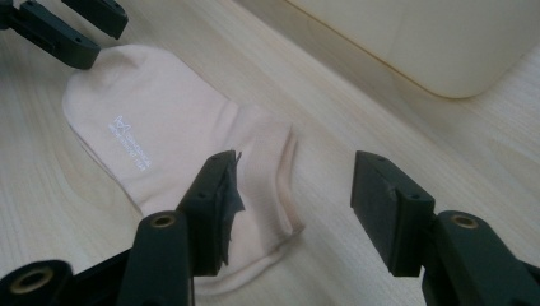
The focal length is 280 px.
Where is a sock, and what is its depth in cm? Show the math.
Pixel: (152, 120)
Endpoints: (132, 201), (253, 106)
Size in the image = √((253 − 132)² + (201 − 106)²) = 154 px
Real size ≈ 9.2 cm
Depth = focal length × real size ÷ size in the image = 280 × 9.2 ÷ 154 = 16.7 cm
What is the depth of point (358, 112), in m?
0.174
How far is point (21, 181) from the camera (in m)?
0.167
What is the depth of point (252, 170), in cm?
15.6
